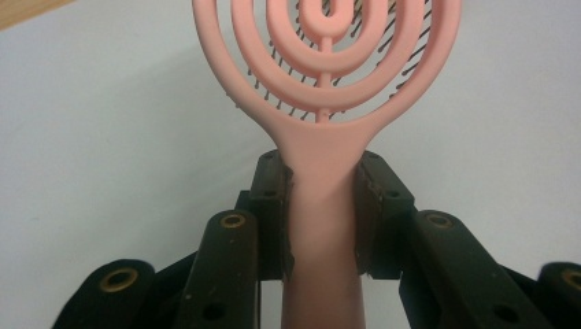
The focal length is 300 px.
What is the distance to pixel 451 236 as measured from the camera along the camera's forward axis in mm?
66

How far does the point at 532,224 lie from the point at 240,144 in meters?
0.207

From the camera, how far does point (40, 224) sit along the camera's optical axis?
202mm

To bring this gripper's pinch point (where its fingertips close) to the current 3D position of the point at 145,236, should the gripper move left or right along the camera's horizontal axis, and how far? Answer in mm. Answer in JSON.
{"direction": "left", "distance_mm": 106}

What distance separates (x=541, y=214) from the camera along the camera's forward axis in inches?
7.86

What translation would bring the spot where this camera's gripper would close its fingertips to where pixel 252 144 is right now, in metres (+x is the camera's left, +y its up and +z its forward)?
(0.037, 0.022, 0.106)

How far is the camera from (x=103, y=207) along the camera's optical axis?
0.673 feet

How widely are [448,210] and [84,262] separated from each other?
0.803 ft

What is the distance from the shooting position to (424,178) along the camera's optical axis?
0.209 metres

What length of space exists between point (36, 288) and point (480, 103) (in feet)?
1.102

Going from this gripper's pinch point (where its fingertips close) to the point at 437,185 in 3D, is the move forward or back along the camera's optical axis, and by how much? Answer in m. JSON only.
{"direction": "forward", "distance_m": 0.094}

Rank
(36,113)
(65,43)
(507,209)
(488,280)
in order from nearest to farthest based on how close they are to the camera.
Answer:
(488,280) < (507,209) < (36,113) < (65,43)

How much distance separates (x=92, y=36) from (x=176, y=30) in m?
0.073

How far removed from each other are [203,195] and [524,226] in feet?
0.714

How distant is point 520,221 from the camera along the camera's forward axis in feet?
0.650

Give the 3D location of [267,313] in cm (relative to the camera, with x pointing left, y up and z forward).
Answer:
(1.4, -9.1, 18.2)

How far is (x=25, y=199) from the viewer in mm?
208

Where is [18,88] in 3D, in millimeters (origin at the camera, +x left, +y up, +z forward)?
(220, 62, 239)

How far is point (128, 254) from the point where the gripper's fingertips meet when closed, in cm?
15.1

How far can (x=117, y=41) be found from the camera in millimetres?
254

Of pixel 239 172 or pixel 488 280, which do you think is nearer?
pixel 488 280

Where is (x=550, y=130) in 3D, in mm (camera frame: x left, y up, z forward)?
(-193, 25, 220)

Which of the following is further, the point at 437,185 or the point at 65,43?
the point at 65,43

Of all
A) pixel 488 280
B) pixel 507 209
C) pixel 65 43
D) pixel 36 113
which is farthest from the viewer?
pixel 65 43

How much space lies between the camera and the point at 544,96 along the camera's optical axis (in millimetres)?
230

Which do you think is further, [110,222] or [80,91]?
[80,91]
